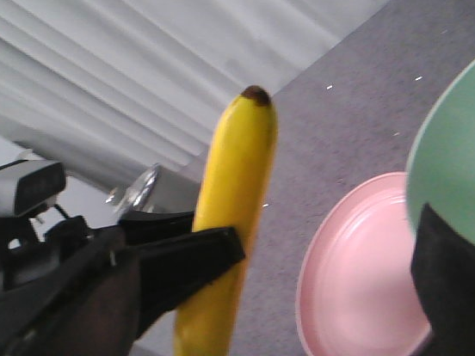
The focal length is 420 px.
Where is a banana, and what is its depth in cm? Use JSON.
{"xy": [235, 183], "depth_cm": 23.7}
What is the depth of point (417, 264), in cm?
11.2
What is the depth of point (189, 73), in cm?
104.8
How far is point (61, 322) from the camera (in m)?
0.079
